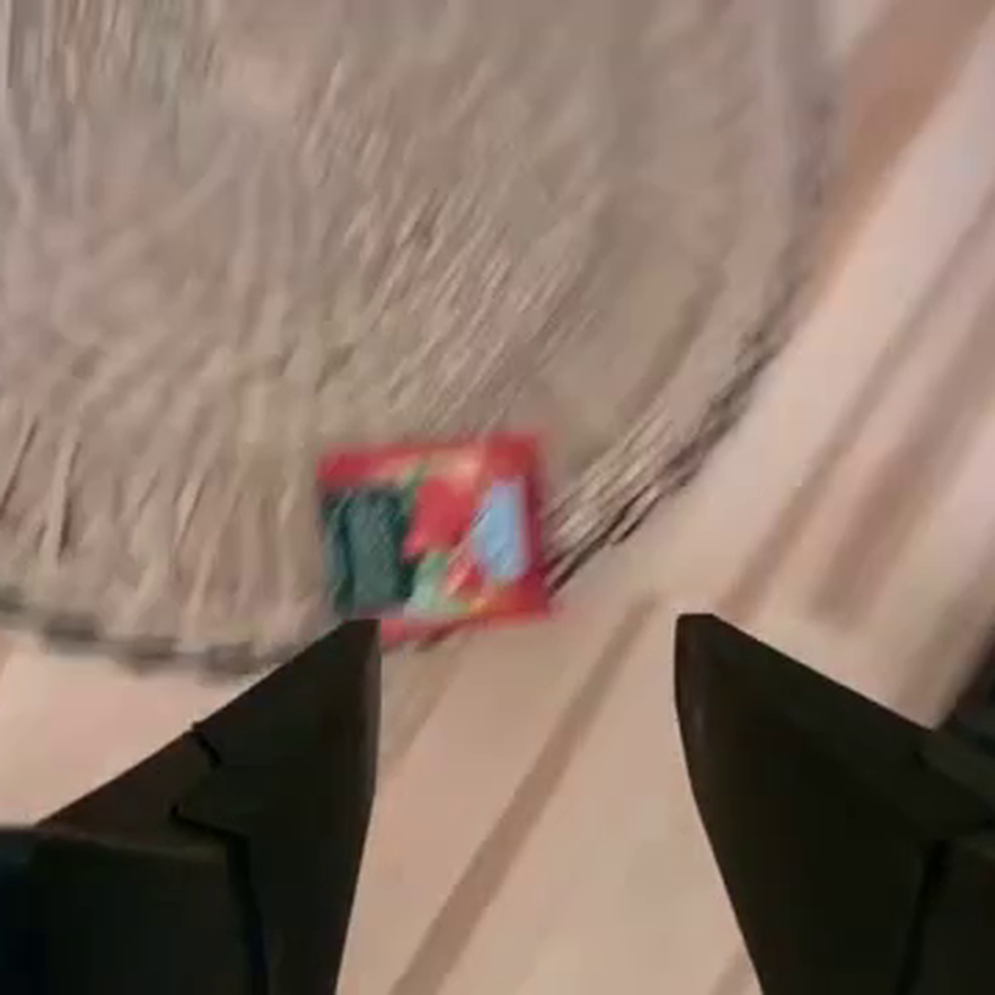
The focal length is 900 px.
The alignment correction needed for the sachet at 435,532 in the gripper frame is 0.017 m to the left and 0.057 m down.
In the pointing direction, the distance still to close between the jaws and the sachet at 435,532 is 0.188 m.
